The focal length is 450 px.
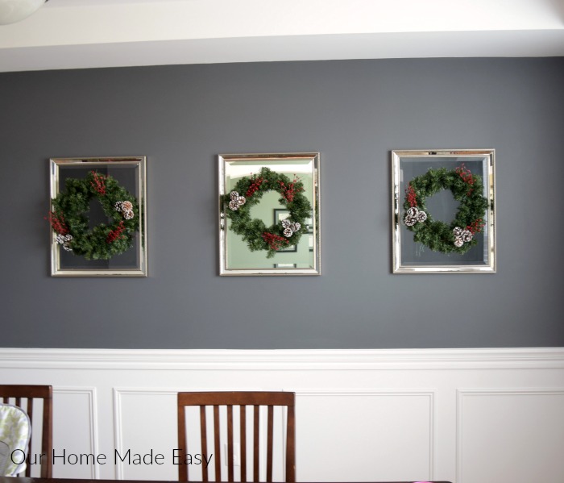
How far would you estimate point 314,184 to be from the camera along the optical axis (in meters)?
2.40

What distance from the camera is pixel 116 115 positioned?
2457 mm

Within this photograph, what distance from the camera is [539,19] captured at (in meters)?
2.07

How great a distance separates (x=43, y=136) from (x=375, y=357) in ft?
7.17

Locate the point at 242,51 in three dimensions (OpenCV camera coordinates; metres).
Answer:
(-0.20, -0.97, 2.28)

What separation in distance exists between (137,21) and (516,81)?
6.48 feet

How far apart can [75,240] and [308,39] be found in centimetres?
159

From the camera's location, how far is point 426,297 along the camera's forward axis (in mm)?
2404

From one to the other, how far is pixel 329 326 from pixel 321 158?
91 centimetres

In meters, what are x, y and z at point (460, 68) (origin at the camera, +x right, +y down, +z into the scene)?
(0.95, -0.93, 2.39)

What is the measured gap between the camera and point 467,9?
2.08m

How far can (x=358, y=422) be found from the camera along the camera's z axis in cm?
240

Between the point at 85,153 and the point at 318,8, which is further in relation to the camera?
the point at 85,153

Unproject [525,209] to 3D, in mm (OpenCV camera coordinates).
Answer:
(1300, -172, 2389)

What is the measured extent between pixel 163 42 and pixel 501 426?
103 inches

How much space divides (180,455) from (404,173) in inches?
67.4

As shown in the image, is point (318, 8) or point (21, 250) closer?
point (318, 8)

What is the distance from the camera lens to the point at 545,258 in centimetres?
238

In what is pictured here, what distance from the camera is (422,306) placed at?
7.89ft

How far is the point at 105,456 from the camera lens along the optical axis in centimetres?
246
